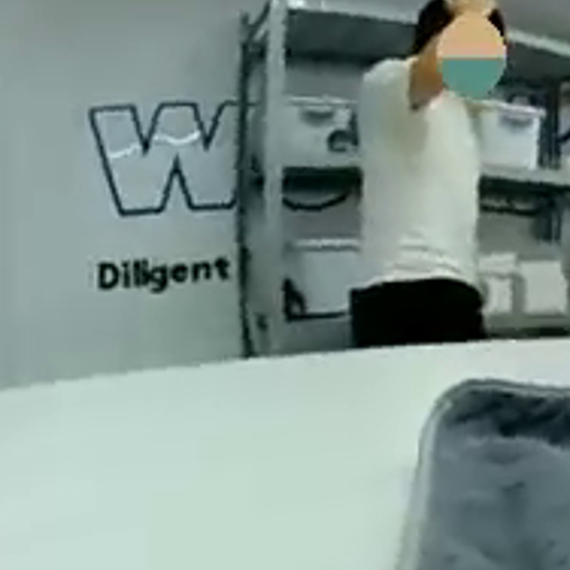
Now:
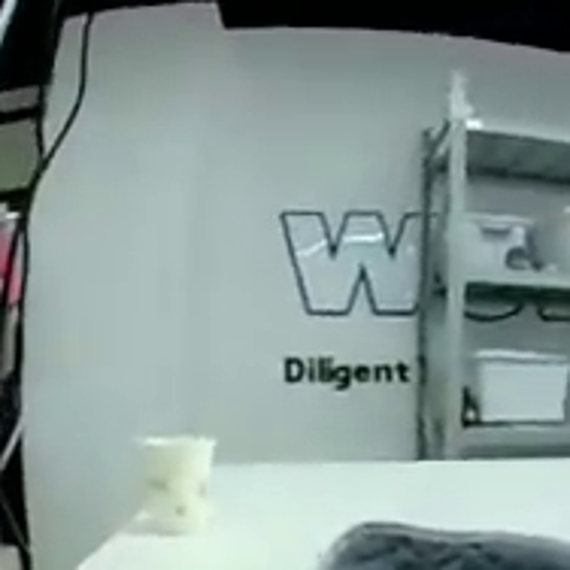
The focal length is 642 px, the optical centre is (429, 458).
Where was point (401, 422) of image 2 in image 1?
[223, 321]
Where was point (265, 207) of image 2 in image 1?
[73, 104]
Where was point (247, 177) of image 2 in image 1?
[54, 74]
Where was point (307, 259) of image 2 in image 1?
[118, 156]
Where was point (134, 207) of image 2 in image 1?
out of view
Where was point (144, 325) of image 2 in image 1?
out of view
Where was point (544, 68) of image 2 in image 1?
out of view
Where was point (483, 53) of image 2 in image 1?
out of view
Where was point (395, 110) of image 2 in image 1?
out of view
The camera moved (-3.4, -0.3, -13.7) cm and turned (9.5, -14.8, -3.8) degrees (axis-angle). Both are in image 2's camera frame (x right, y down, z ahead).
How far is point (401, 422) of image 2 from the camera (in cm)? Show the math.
Match in image 1: (223, 321)
Lens distortion: too large to triangulate
Depth: about 282.7 cm
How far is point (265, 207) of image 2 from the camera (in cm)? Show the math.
Match in image 1: (73, 104)
Lens distortion: too large to triangulate
Depth: about 256.9 cm
